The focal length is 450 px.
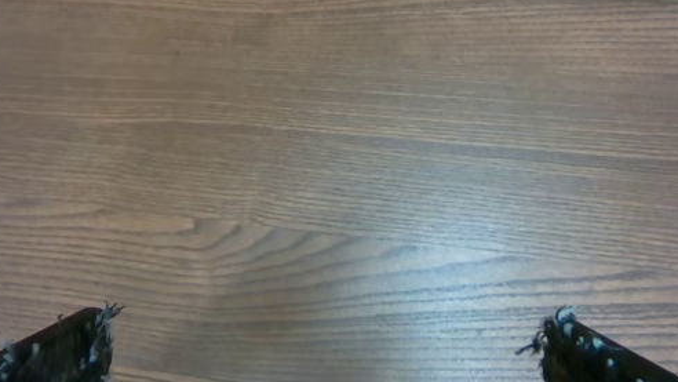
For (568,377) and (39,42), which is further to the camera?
(39,42)

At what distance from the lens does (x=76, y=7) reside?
0.45 metres

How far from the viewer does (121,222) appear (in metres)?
0.38

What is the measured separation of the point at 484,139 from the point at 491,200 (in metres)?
0.05

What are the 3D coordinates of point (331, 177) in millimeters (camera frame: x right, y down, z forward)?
(-7, -12, 386)

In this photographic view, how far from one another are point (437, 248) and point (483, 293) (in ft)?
0.16

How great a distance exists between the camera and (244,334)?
35.4 centimetres

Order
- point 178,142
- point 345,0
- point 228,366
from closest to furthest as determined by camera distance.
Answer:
point 228,366, point 178,142, point 345,0

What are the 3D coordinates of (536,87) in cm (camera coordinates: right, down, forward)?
(17.8, -9.3, 40.2)

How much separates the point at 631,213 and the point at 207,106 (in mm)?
376

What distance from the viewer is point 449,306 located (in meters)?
0.35

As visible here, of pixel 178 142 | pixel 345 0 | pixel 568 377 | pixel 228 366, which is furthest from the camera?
pixel 345 0

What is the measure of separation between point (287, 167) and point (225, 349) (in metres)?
0.16

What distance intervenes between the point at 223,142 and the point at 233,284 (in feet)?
0.41

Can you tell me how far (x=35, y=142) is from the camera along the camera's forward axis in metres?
0.41

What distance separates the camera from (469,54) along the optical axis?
41.3cm

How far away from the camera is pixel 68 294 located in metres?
0.37

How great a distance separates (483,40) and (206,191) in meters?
0.29

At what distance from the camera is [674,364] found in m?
0.34

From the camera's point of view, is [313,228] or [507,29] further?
[507,29]

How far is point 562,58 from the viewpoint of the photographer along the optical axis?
40.8 cm

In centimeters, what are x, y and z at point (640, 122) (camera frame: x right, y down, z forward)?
(26.3, -6.0, 38.9)

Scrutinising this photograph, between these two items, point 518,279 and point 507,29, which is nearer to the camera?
point 518,279
